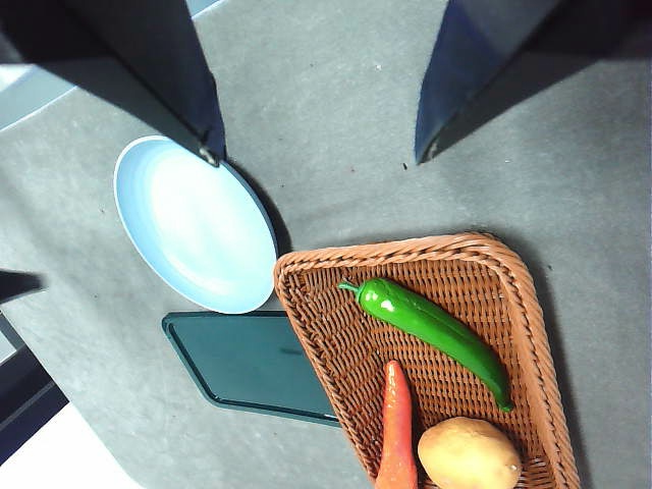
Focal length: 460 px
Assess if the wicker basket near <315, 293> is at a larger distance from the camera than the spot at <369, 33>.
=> Yes.
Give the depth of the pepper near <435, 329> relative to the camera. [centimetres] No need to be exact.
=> It's roughly 35 cm from the lens.
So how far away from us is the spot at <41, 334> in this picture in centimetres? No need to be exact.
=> Depth: 86 cm.
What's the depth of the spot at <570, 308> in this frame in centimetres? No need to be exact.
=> Looks like 33 cm.
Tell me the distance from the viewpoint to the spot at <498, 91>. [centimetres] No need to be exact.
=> Estimated at 9 cm.
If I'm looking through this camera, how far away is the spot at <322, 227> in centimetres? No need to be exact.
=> Maybe 40 cm.
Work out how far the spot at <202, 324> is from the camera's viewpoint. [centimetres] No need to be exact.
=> The depth is 58 cm.
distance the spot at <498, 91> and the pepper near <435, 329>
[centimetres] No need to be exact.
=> It's about 28 cm.
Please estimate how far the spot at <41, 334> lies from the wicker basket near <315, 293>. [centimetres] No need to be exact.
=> Looks like 70 cm.
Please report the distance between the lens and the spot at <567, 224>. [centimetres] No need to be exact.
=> Maybe 30 cm.
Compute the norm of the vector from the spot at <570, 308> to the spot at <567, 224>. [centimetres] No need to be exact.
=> Close to 7 cm.
